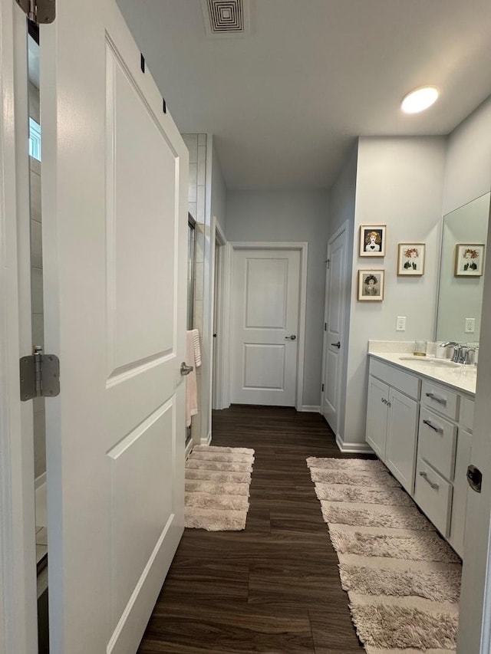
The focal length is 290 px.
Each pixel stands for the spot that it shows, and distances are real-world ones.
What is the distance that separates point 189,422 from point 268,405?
5.22 feet

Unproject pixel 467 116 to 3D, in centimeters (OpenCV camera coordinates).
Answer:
(160, -152, 208)

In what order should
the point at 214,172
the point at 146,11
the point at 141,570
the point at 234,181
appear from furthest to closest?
the point at 234,181 → the point at 214,172 → the point at 146,11 → the point at 141,570

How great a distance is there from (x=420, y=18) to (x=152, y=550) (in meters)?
2.64

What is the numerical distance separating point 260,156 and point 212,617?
319 centimetres

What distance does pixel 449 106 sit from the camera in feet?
6.53

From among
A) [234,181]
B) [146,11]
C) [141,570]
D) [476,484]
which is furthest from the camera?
[234,181]

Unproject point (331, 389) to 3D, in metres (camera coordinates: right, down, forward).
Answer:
(0.91, 0.67, 3.06)

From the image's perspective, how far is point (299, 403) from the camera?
3.53 metres

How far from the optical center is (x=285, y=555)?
1.41 meters

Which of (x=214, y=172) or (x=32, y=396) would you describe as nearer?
(x=32, y=396)

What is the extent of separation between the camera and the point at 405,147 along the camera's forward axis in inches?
93.0

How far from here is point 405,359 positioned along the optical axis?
2203mm

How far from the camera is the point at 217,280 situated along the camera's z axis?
10.9 feet

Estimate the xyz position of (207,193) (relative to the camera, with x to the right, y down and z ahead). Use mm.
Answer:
(-322, -1131, 2443)

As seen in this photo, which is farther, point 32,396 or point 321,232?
point 321,232

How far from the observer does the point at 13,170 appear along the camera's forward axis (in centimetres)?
49

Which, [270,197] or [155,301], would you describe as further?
[270,197]

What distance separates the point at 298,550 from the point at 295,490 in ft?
1.61

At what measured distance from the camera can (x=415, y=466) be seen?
1.69m

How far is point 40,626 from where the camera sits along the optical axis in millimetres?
658

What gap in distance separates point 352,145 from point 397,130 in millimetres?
355

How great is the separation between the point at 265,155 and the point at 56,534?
2998 mm
